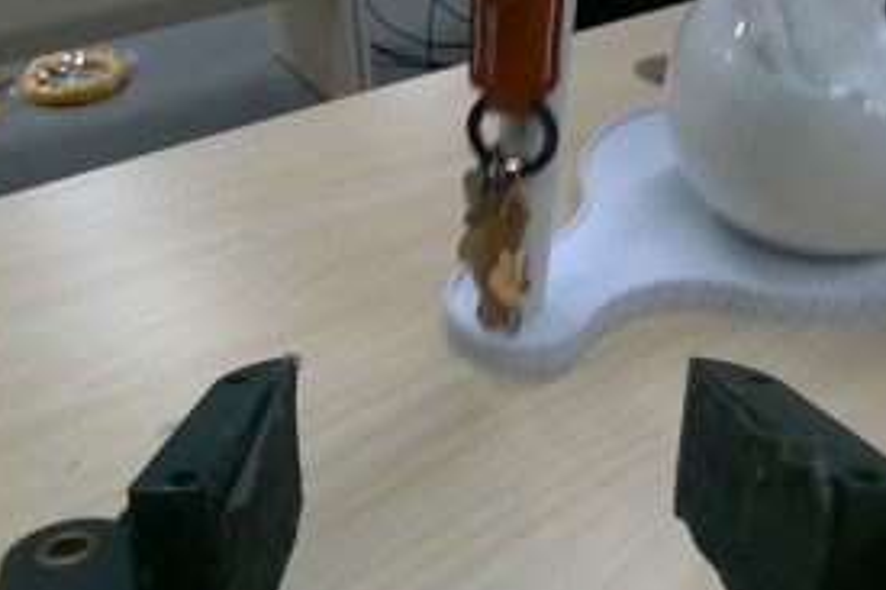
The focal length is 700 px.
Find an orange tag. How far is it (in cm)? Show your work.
Location: (526, 69)
Opposite edges: (475, 43), (558, 43)
Size in the image = 558 - 475 = 83 px
True size ≈ 2.3 cm
Distance = focal length · true size / size in the image = 700 · 2.3 / 83 = 19.4 cm
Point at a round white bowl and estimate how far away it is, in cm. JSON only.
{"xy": [803, 159], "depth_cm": 23.4}
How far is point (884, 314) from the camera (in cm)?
27.6
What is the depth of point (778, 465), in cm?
7.8
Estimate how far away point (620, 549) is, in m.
0.21
